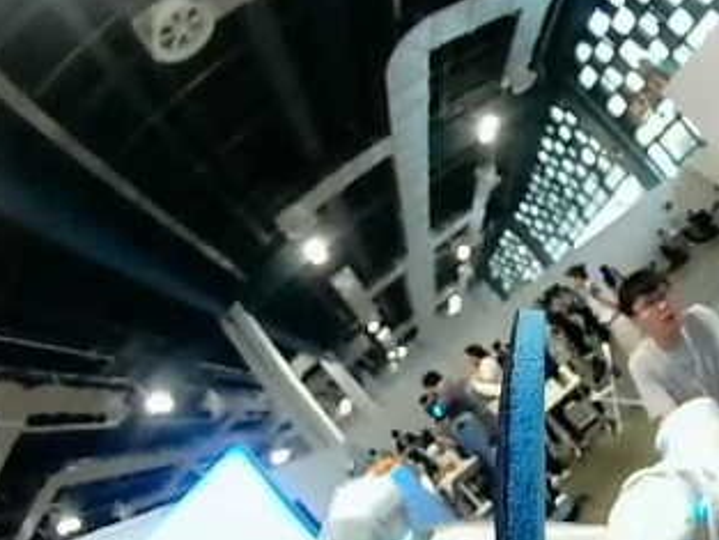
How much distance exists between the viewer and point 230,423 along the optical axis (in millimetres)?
7577

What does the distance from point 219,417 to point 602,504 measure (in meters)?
6.222

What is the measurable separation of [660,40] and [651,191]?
7.932ft

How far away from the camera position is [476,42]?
5.627 metres

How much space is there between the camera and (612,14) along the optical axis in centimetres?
589.0

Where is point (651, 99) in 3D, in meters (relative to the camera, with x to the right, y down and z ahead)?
(3.930, -2.760, 5.922)

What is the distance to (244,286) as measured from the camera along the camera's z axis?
265.76 inches

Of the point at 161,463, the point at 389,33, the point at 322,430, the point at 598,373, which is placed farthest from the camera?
the point at 161,463

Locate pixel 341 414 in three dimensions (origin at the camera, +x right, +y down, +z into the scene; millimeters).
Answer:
(-344, 2234, 7464)

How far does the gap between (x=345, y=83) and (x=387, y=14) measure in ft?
2.998

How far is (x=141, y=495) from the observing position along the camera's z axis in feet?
22.394

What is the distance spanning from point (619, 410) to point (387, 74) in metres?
4.621

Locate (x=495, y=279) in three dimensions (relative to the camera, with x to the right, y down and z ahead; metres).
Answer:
(2.138, 0.132, 7.489)

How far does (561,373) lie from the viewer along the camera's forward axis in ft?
14.754

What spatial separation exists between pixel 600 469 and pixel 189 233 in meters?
5.107

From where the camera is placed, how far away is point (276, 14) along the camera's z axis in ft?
14.280

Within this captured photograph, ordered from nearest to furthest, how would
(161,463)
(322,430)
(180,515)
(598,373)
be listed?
(180,515), (598,373), (322,430), (161,463)

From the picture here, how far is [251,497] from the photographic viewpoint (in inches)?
72.99

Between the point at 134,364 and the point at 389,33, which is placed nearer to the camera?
the point at 389,33

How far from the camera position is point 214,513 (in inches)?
72.91

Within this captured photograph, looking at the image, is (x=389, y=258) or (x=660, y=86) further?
(x=389, y=258)

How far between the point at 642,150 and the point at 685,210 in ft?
3.847

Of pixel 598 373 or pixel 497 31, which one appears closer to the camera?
pixel 598 373
